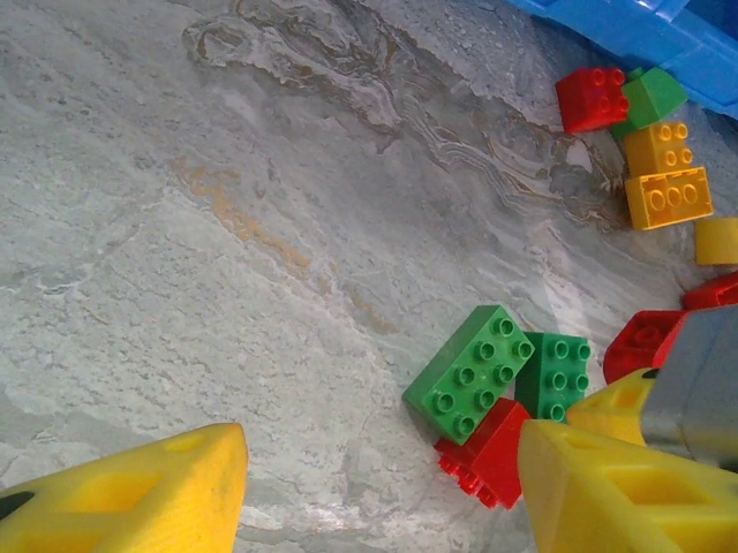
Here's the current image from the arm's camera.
From the camera's view, which side of the red brick at (x=496, y=452), right or left, is nearer to the gripper? Format: JSON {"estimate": "left"}
Imagine wiping the image blank with a sideways stroke beginning at the left border. Does the red brick at (x=496, y=452) vanish ahead of the centre point? Format: JSON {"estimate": "no"}
